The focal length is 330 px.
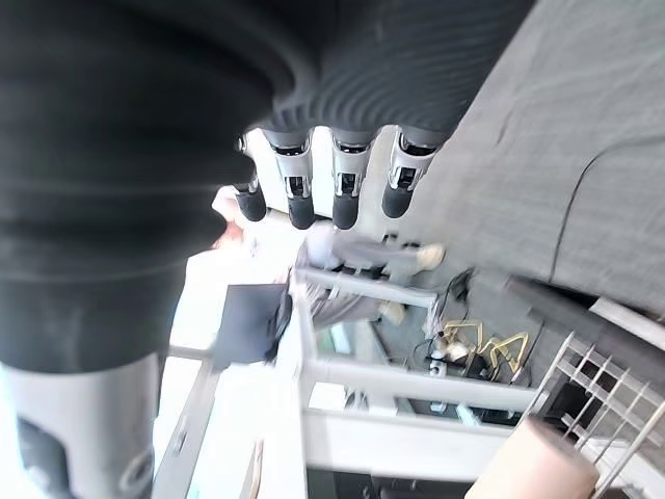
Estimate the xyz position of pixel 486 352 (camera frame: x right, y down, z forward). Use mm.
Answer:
(528, 264, 1020)

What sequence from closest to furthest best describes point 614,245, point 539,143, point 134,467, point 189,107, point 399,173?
point 189,107 → point 134,467 → point 399,173 → point 614,245 → point 539,143

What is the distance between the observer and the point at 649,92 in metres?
0.734

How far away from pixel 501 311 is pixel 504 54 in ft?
3.439

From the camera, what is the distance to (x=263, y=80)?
2.18 inches

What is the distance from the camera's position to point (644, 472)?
1.919ft

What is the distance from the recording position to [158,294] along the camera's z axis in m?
0.063

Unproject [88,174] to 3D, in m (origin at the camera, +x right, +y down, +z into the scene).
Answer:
(-0.031, -0.013, 0.044)

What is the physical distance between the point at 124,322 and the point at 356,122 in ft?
0.236

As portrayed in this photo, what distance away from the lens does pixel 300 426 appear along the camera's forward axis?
503mm

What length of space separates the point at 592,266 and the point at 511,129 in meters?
0.614

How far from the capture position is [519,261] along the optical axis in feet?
3.247

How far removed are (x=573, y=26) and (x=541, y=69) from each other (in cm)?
13.2

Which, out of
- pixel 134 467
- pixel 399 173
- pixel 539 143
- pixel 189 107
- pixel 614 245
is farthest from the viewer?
pixel 539 143

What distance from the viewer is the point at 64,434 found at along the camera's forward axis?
0.061 m

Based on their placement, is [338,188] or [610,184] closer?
[338,188]

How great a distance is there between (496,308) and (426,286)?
0.407m

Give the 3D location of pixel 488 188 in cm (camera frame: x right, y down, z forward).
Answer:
(62.9, -29.1, 119.7)

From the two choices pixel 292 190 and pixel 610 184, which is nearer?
pixel 292 190

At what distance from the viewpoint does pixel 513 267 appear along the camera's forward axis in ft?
3.303

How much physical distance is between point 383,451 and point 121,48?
0.573 meters

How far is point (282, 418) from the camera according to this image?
51.1cm

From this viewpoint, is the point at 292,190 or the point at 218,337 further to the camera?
the point at 218,337
